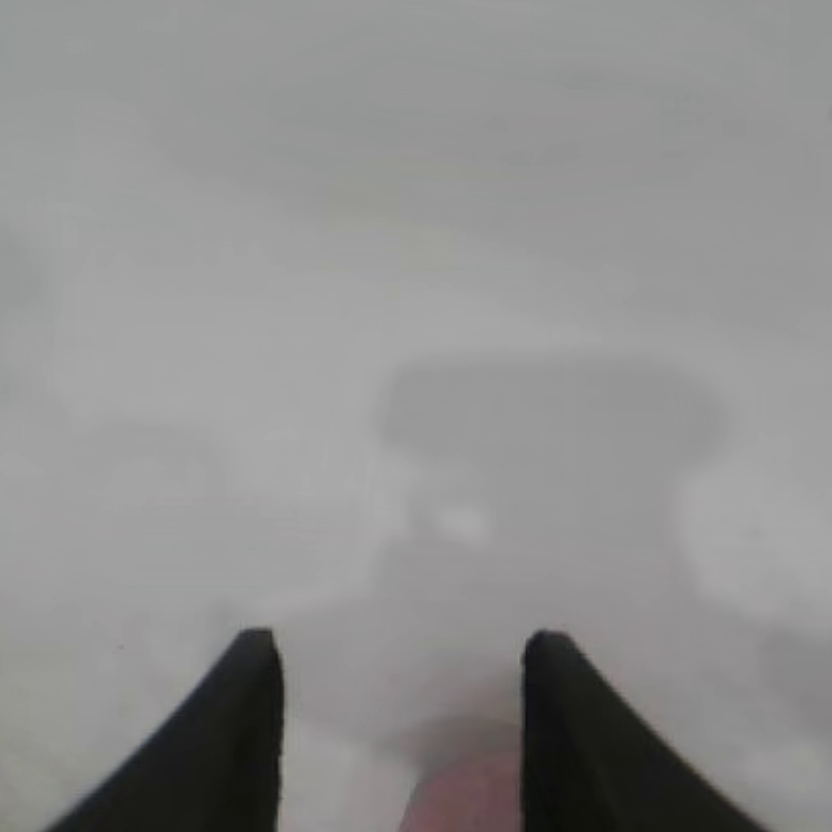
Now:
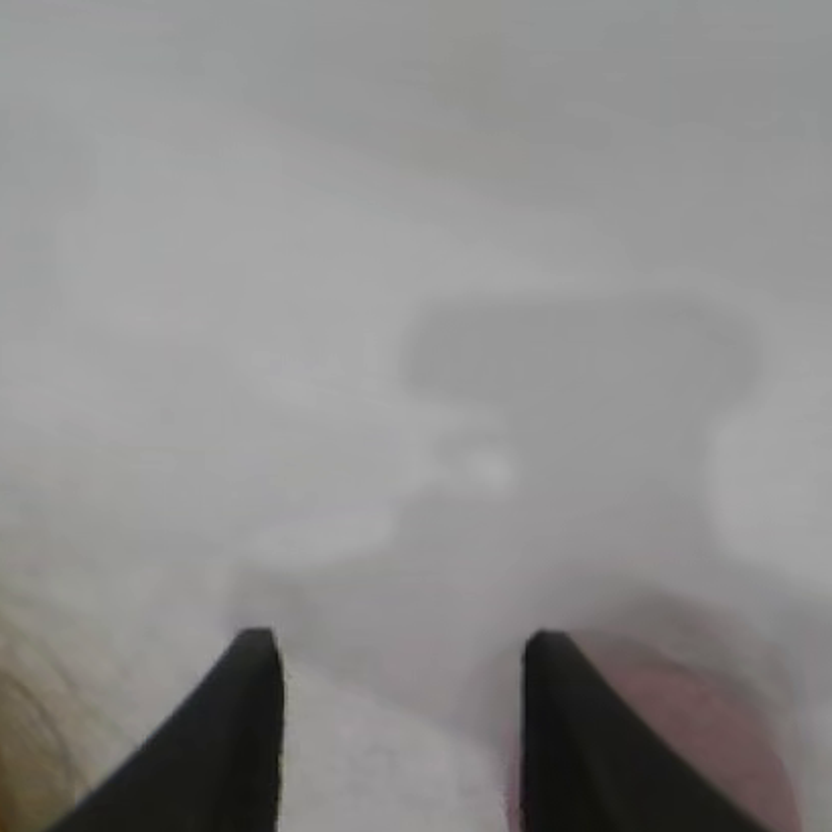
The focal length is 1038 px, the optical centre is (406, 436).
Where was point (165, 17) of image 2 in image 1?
[30, 160]
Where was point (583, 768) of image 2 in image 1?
on the gripper
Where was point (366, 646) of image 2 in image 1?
hidden
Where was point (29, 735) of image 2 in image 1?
out of view
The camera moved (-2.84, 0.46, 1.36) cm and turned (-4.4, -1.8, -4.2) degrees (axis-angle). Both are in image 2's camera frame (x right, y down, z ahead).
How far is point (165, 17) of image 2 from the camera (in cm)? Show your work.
Same point in image 1: (30, 160)
Lens distortion: small
With the camera's turn undone = (30, 160) rotated by (4.4, 1.8, 4.2) degrees = (82, 50)
Shift in x = 82 - 165 = -83 px
Pixels from centre = 82 - 406 = -324 px
Depth = (focal length * move right - pixels from centre * move ahead) / shift = (1038 * (-2.84) - (-324) * 1.36) / (-83) = (-2947.92 - (-440.64)) / (-83) = -2507.28 / (-83) = 30.2 cm
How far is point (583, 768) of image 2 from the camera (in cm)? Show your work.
Same point in image 1: it moves with the camera, so can't triangulate
Depth ≈ 9.4 cm
